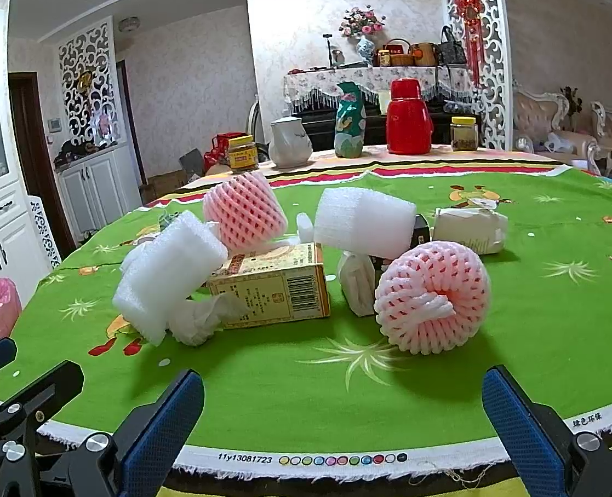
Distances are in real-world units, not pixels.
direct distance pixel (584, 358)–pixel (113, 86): 4.0 m
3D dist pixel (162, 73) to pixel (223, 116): 1.0 m
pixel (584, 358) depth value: 0.2 m
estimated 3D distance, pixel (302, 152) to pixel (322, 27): 2.3 m
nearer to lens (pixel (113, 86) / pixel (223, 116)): pixel (113, 86)
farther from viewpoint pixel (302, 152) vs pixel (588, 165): pixel (588, 165)
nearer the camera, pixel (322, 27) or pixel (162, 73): pixel (322, 27)
